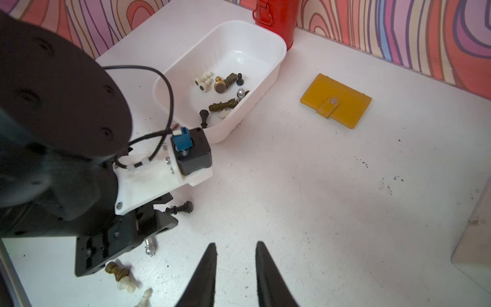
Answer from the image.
Input: How far is the yellow wallet @ (338, 102) in front of your fingers, counting only the direction they point? (Unit: millimeters)
Output: Roughly 261mm
Input: to point at the white storage box @ (239, 47) how must the gripper move in left right and up down
(Unit: millimeters)
Output: 1mm to the right, then 115mm up
Input: how far ahead along the gripper direction is the white storage box @ (239, 47)
(Unit: millimeters)
Output: Roughly 407mm
Input: Which side would I find the white pawn @ (207, 75) on relative to my fingers, left or right?
Output: Left
Input: how far do the fingers have to go forward to get to the white pawn @ (207, 75)
(Unit: millimeters)
Output: Roughly 362mm
Input: in gripper frame, up/down to the yellow wallet @ (338, 102)? (Unit: millimeters)
Output: 23mm up
